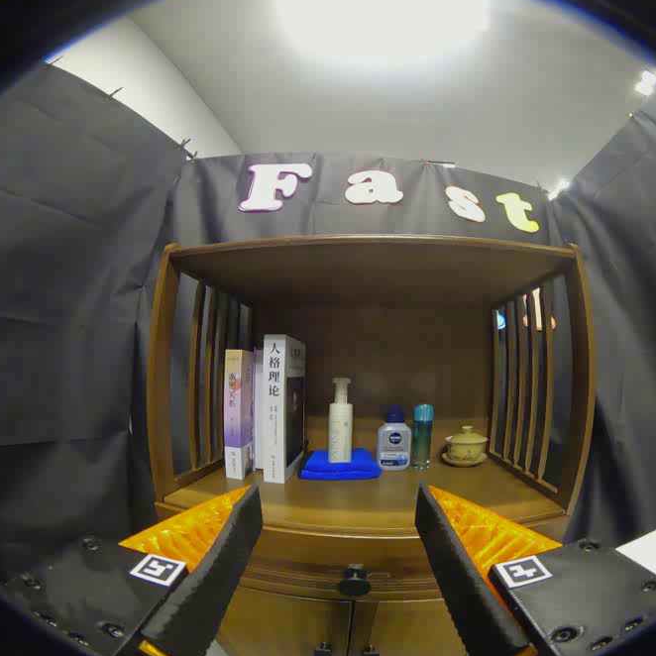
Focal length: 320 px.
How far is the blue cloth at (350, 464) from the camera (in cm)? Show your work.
Actual size ≈ 12.9 cm
Endpoints: (305, 464), (376, 464)
Apparent size = 376 - 305 = 71 px
Distance from the camera = focal length * actual size / apparent size = 320 * 12.9 / 71 = 58.1 cm
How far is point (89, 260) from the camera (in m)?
0.696
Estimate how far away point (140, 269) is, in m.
0.911
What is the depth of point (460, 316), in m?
0.751
